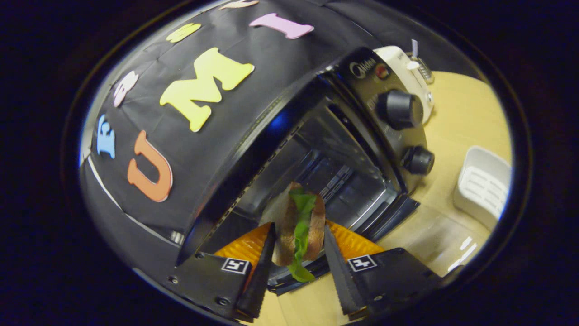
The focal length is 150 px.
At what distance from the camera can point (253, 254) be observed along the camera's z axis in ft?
0.262

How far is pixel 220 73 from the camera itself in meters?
0.377

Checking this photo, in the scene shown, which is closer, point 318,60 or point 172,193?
point 318,60

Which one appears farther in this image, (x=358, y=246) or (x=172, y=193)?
(x=172, y=193)

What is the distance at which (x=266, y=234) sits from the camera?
112 mm

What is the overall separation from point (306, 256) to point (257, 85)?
52.7 centimetres

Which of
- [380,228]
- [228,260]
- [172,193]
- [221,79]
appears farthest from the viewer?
[172,193]

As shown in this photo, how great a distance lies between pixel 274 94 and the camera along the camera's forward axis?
1.433ft

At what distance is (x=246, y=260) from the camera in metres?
0.072

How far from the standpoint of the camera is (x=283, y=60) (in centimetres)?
39.0

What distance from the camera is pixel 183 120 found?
0.403 meters

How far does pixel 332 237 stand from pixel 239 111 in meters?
0.484

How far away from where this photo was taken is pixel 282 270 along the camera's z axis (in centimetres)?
15.2

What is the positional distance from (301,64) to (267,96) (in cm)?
19.6

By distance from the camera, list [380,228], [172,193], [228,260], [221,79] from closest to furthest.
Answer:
1. [228,260]
2. [380,228]
3. [221,79]
4. [172,193]

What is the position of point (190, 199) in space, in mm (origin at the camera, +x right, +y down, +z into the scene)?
(-429, 162, 490)

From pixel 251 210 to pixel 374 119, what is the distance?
0.486 metres

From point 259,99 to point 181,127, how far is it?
12.46 inches

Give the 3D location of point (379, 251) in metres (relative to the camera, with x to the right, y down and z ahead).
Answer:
(0.061, 0.067, 0.069)

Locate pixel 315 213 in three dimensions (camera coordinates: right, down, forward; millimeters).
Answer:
(22, 48, 123)

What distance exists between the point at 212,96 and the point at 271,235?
1.727 ft

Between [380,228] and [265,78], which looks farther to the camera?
[265,78]

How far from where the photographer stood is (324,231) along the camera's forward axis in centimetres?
11.6
